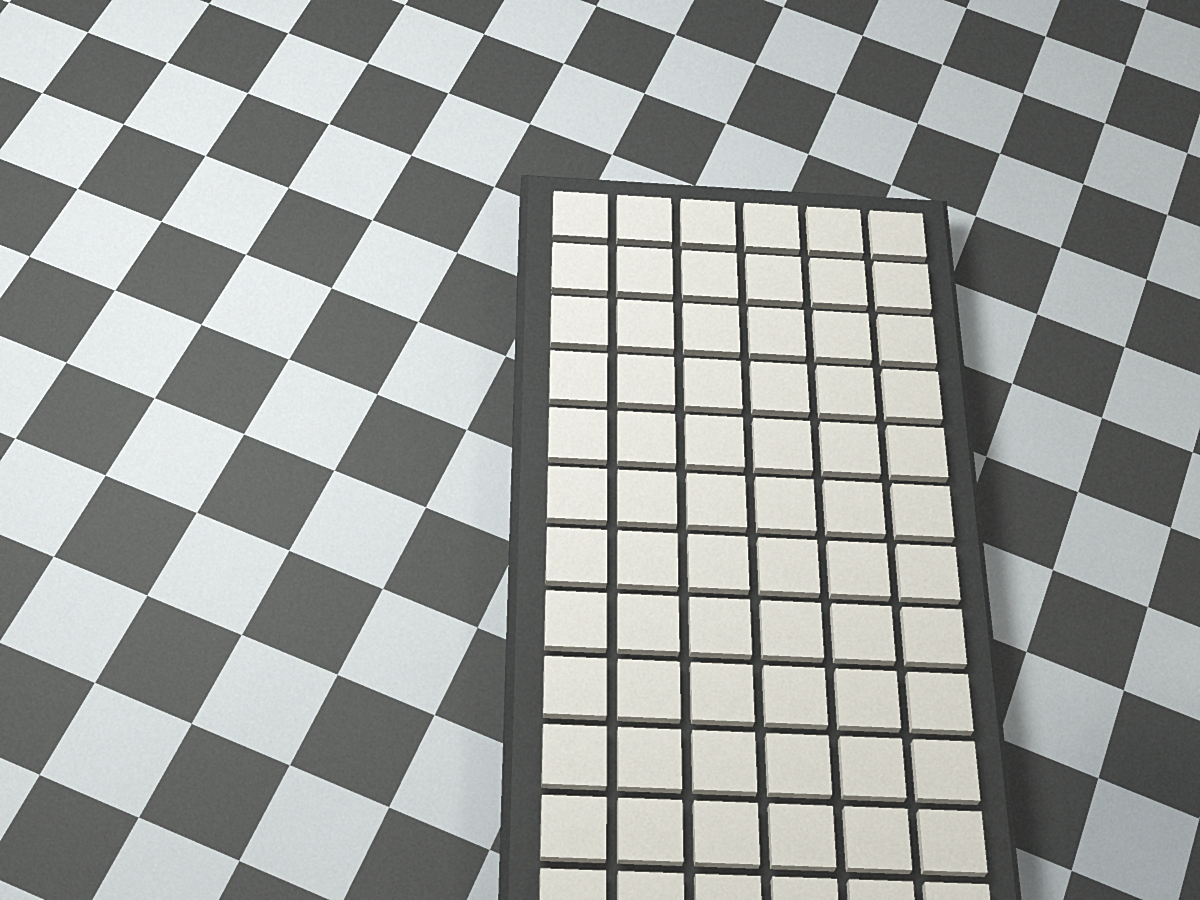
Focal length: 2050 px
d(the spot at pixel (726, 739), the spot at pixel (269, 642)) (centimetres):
12
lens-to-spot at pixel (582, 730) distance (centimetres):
52
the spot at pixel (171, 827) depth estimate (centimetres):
51
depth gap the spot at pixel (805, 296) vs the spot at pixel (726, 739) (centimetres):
8
